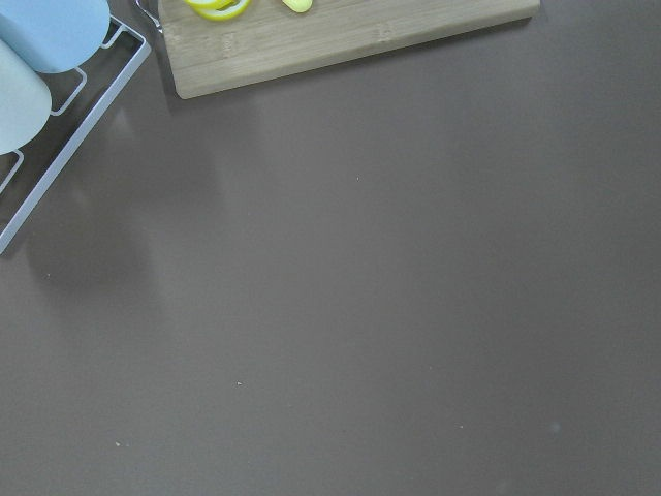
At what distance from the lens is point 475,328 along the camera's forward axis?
40.7 centimetres

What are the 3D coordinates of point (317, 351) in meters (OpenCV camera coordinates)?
(-0.011, 0.085, 0.403)

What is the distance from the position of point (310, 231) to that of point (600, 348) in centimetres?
26.6

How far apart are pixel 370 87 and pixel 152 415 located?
1.106ft

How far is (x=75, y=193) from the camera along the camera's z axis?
1.358ft

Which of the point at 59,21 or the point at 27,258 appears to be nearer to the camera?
the point at 59,21

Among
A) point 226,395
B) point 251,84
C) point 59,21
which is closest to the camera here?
point 59,21

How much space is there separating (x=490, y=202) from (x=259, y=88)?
0.226 metres

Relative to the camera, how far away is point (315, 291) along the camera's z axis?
1.339 ft

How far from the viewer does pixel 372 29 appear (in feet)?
1.371

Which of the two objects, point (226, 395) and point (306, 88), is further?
point (306, 88)

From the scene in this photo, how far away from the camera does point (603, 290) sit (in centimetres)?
41.3

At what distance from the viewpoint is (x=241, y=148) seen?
421 millimetres

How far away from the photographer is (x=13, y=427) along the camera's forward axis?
392 mm

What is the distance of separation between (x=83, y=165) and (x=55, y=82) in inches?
3.06

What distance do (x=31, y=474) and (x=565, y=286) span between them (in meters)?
0.471

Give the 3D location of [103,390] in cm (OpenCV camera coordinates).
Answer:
(-18.8, 11.5, 39.7)

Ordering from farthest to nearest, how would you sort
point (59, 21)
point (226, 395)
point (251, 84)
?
point (251, 84) > point (226, 395) > point (59, 21)

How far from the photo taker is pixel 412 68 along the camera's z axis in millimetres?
431

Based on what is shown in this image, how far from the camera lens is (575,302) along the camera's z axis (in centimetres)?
41.1

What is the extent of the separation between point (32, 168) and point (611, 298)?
51.0cm

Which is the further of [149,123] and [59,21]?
[149,123]

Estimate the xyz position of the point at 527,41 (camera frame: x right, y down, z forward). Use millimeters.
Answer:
(178, -190, 436)
